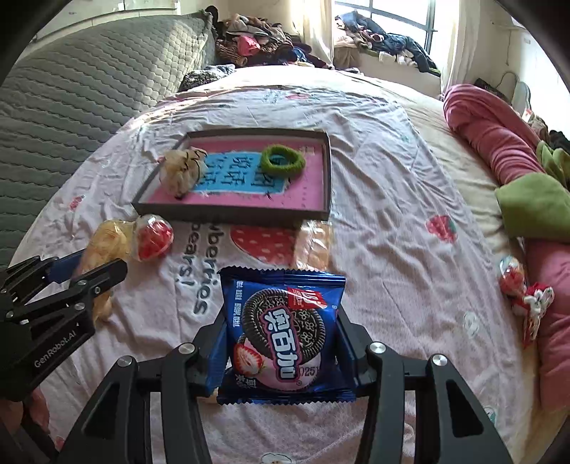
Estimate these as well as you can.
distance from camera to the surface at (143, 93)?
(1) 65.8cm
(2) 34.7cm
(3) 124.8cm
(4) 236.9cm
1

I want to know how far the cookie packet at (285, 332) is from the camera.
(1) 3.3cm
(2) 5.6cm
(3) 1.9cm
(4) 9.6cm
4

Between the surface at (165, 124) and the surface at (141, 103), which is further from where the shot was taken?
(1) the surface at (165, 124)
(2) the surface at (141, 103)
2

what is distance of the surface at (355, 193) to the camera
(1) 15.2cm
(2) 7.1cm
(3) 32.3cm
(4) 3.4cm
3

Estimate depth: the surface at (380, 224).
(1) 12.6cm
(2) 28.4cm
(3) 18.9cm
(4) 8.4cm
2

